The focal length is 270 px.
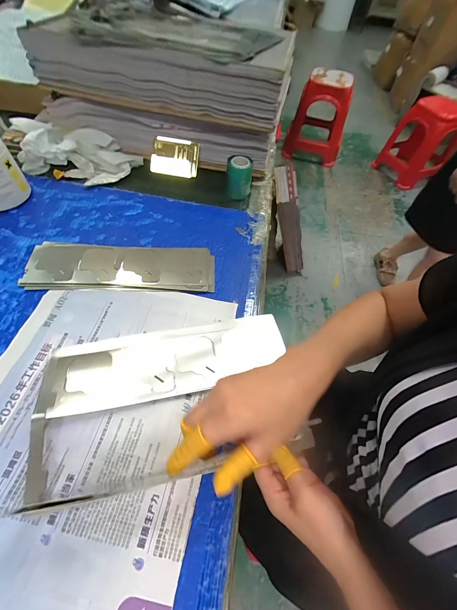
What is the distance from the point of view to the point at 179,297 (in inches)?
15.77

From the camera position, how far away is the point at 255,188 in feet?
1.855

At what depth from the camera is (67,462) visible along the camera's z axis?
0.918 ft

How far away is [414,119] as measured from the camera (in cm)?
177.0

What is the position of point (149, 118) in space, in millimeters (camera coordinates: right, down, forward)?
(-152, -360, 516)

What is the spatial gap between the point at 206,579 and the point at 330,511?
0.420ft

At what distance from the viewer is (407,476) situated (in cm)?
19.2

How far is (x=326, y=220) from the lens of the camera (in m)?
1.654

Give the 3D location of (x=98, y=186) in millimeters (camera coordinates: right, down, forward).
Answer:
(-252, -231, 521)

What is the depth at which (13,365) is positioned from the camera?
32.8 cm

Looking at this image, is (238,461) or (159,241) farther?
(159,241)

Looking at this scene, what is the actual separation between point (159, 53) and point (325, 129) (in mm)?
1802

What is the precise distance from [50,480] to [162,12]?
2.678ft

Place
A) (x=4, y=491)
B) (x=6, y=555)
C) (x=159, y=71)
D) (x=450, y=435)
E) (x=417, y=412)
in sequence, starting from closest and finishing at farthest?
(x=450, y=435) < (x=417, y=412) < (x=6, y=555) < (x=4, y=491) < (x=159, y=71)

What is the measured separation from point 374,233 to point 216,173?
141.2cm

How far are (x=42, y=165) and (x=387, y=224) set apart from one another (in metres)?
1.807

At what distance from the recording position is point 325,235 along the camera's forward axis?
1.598 metres

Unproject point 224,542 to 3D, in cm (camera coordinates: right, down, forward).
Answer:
(-0.4, 22.8, 25.6)

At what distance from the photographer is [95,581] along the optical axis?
0.759ft

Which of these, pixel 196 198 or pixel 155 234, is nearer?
pixel 155 234

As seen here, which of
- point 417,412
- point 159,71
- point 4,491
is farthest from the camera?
point 159,71

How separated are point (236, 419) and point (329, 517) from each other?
0.133 m

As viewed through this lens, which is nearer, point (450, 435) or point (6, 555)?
point (450, 435)
